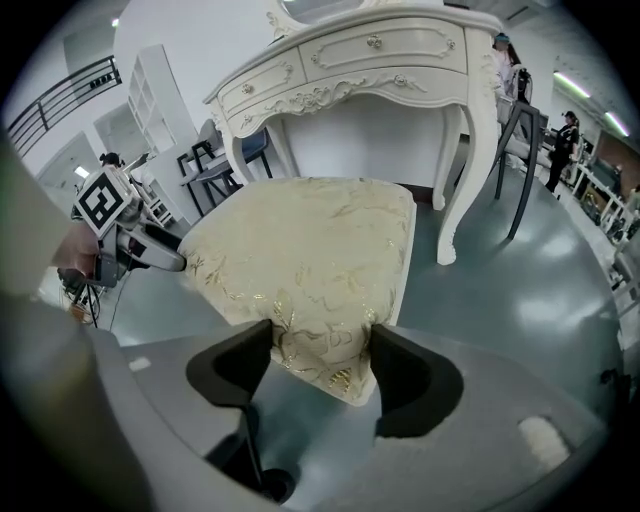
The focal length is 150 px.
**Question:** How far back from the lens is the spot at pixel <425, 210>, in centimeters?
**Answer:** 72.9 centimeters.

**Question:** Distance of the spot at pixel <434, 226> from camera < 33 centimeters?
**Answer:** Nope.

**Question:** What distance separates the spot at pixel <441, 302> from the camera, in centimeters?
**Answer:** 43.4 centimeters.

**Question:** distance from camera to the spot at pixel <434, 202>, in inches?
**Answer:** 27.2 inches.

